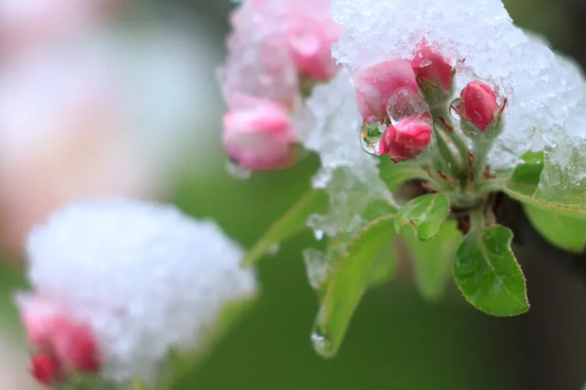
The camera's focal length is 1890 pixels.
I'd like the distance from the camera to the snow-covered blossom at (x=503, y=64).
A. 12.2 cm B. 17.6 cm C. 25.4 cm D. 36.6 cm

C

